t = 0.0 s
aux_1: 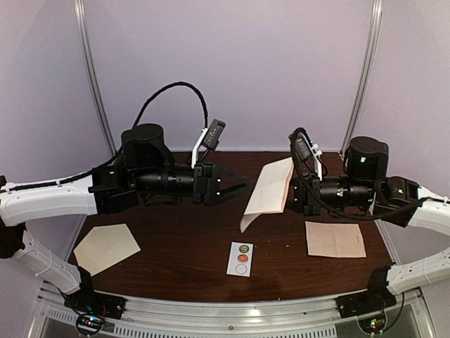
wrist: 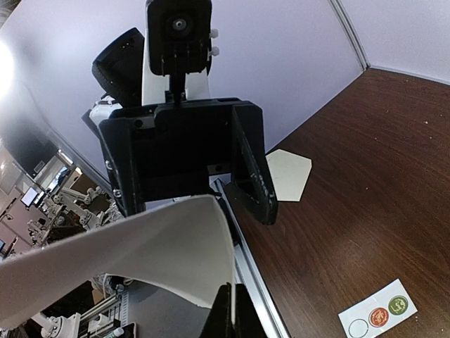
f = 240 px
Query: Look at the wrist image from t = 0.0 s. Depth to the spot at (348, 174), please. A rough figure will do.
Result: Measured from the camera, the spot at (348, 174) is 50 centimeters away.
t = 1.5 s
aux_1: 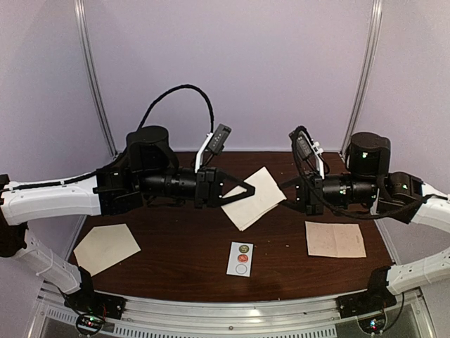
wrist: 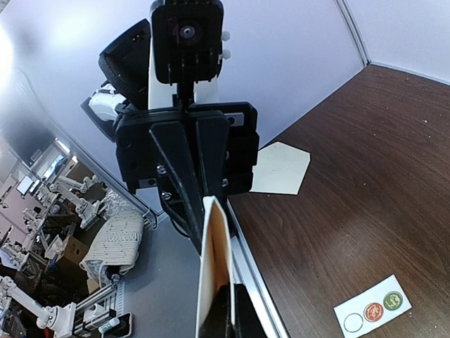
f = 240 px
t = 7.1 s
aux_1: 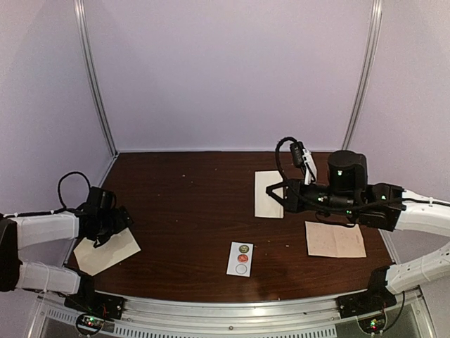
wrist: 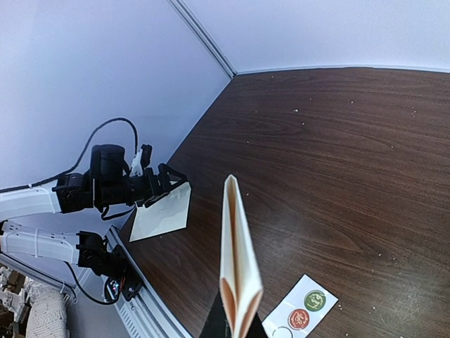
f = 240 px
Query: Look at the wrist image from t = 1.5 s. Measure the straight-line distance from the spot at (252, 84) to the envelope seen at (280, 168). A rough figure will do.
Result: As the crow flies, the spot at (252, 84) to the envelope seen at (280, 168) is 29 centimeters.
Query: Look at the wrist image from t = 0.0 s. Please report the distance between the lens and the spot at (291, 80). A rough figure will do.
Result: The distance from the camera to the spot at (291, 80) is 75 centimeters.
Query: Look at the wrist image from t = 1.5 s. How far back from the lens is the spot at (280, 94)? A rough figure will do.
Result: The spot at (280, 94) has a depth from the camera of 77 centimeters.
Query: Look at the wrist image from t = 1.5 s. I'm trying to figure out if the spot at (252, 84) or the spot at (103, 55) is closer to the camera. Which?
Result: The spot at (252, 84) and the spot at (103, 55) differ in depth, and the closer of them is the spot at (103, 55).
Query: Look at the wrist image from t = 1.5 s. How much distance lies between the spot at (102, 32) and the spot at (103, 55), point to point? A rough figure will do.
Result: Taking depth into account, the spot at (102, 32) and the spot at (103, 55) are 52 centimeters apart.
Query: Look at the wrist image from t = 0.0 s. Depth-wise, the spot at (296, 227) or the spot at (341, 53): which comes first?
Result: Between the spot at (296, 227) and the spot at (341, 53), the one closer to the camera is the spot at (296, 227).
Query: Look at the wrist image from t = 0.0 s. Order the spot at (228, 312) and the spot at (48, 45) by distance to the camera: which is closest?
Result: Of the spot at (228, 312) and the spot at (48, 45), the camera is closer to the spot at (228, 312).
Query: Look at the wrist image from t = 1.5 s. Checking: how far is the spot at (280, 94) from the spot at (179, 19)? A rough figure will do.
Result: From the spot at (280, 94) to the spot at (179, 19) it is 72 centimeters.
